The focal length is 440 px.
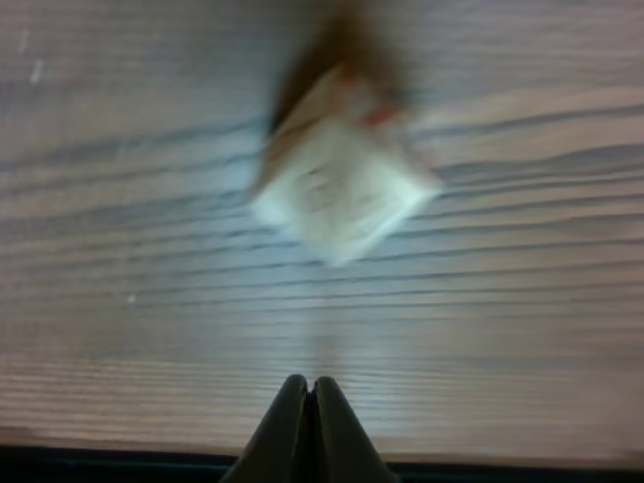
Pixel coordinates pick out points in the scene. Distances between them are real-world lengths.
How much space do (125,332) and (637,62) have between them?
0.188 metres

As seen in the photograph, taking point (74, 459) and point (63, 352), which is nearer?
point (63, 352)

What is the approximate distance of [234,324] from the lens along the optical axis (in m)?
0.169

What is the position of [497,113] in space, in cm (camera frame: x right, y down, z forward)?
(4.6, -3.4, 11.5)

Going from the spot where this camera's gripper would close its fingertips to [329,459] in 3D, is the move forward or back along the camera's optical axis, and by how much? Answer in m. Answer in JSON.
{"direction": "back", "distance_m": 0.035}

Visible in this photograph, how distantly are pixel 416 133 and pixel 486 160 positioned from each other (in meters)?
0.022

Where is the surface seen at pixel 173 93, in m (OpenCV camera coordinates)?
(-0.039, -0.039, 0.112)

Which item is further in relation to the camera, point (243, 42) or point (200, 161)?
point (200, 161)

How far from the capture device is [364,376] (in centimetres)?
18.9

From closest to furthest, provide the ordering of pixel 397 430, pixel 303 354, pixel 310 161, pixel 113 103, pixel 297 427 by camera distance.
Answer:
1. pixel 297 427
2. pixel 310 161
3. pixel 113 103
4. pixel 303 354
5. pixel 397 430

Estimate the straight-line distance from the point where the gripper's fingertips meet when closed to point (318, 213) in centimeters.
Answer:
4.1

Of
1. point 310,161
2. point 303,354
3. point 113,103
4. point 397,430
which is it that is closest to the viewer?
point 310,161

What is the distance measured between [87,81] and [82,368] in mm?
135

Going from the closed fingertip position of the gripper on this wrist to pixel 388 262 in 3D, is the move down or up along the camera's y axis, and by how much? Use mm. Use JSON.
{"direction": "up", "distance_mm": 27}

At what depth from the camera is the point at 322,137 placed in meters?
0.091

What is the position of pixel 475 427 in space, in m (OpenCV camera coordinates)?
(0.075, 0.090, 0.214)

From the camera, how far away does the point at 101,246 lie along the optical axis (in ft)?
0.478

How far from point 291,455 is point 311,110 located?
72 millimetres

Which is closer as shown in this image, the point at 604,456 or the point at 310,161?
the point at 310,161

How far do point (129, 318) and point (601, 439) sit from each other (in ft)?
0.754

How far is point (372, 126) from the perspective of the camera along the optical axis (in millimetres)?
97

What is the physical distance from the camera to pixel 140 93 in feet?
0.367

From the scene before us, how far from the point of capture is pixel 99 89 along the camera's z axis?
111 mm

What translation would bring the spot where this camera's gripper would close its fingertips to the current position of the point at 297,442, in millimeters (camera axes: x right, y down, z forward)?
(-1, -4, -29)

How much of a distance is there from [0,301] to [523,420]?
23.3 centimetres

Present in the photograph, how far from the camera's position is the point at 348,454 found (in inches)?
2.42

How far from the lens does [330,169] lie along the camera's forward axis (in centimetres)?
9.5
